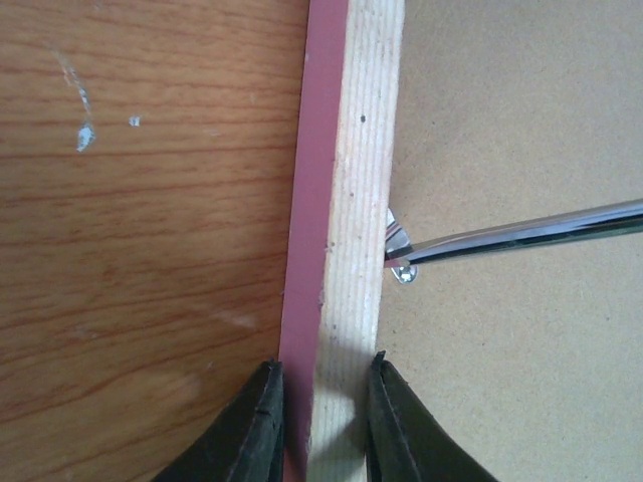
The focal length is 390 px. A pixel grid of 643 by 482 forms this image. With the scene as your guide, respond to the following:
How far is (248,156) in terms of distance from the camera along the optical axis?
93 millimetres

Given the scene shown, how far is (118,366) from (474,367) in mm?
102

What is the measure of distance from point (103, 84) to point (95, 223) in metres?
0.028

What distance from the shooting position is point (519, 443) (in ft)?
0.457

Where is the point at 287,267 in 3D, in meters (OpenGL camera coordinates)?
(-0.007, -0.006, -0.096)

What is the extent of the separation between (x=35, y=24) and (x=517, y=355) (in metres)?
0.158

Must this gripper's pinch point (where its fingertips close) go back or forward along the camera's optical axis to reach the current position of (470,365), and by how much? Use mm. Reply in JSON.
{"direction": "forward", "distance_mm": 28}

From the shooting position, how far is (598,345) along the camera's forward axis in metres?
0.160

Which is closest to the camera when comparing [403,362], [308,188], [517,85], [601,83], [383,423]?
[383,423]

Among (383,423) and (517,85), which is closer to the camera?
(383,423)

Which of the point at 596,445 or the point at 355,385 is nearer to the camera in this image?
the point at 355,385

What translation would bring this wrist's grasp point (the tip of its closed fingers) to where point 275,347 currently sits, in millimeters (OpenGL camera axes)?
(-12, 8, -4)

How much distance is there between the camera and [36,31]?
0.072m

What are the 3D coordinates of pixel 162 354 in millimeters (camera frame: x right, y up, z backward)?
(-34, -25, -86)

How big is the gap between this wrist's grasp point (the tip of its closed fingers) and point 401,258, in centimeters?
3.8

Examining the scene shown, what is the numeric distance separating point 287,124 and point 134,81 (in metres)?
0.035

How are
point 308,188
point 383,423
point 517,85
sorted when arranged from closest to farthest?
point 383,423, point 308,188, point 517,85

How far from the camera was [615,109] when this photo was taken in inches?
6.44

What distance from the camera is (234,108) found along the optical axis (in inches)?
3.58

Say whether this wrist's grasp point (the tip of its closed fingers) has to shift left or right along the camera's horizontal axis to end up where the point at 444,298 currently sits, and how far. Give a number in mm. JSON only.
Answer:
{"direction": "right", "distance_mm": 36}

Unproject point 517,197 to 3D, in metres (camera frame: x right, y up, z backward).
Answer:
(0.068, 0.015, -0.134)

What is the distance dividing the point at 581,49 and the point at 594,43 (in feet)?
0.033

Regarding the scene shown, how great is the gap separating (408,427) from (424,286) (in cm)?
5.5

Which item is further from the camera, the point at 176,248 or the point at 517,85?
the point at 517,85

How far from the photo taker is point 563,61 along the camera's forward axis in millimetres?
143

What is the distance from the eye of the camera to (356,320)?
84 millimetres

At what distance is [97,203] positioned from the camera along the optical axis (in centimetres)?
7.9
